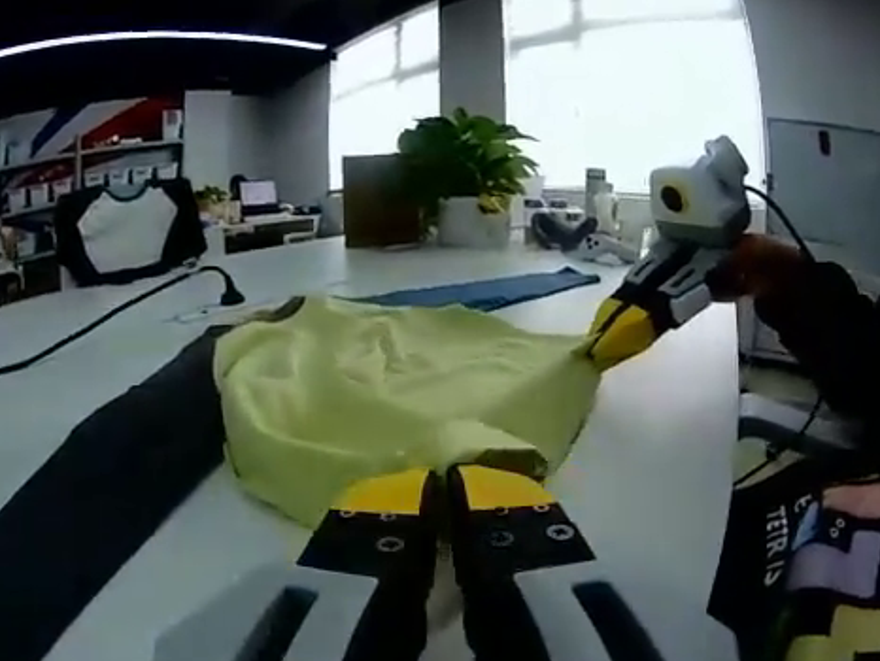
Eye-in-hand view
Operator: If the robot kept only the left half of the image, would the part of the black-and-white stand at pixel column 127, row 229 still be visible?
Robot: Yes
Operator: Hit the black-and-white stand at pixel column 127, row 229 sideways toward the farthest side edge of the frame. Which way is that, left or right?
Robot: Right
